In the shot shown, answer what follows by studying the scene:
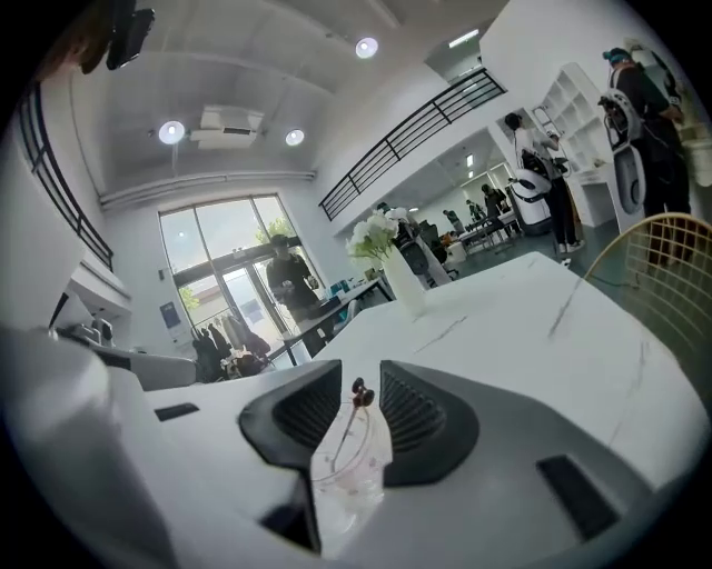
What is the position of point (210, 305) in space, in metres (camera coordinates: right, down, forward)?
(-3.320, 0.533, 2.994)

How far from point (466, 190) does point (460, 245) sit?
9.078 feet

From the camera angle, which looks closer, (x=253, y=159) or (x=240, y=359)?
(x=240, y=359)

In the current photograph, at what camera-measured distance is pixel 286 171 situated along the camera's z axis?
4.528 meters

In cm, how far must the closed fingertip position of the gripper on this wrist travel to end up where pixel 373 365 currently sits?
25.7

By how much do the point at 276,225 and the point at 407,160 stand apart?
13.055 ft

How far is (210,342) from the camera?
2.493 m

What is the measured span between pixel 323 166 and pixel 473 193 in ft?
16.269

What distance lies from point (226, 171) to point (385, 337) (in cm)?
544.8

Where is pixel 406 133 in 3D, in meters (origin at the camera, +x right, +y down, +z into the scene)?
(1.106, -3.526, 3.181)

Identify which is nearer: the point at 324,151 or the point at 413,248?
the point at 413,248

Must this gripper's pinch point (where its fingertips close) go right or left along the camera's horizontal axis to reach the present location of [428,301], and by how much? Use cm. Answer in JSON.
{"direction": "right", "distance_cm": 21.5}

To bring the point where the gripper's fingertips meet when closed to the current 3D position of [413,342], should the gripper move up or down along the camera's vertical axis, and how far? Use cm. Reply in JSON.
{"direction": "down", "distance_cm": 7.8}

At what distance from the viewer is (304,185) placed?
5.345 metres

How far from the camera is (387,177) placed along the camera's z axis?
12.461 feet

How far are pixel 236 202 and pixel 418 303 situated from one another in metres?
5.537

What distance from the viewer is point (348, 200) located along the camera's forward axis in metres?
4.906

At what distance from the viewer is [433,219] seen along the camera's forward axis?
214.17 inches

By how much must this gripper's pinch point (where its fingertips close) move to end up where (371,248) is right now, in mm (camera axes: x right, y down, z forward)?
(34, -135, 307)

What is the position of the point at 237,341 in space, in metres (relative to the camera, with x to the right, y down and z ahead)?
(-2.470, 1.223, 2.838)

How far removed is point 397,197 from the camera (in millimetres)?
4552

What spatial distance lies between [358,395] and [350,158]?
5.480 m

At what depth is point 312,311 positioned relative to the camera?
142.9 cm

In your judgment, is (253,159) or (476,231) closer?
(476,231)

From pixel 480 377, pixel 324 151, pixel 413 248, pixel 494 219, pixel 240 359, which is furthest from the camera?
pixel 324 151

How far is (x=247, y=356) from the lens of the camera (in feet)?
9.432

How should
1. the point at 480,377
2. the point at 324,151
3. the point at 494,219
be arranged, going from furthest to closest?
the point at 324,151 > the point at 494,219 > the point at 480,377
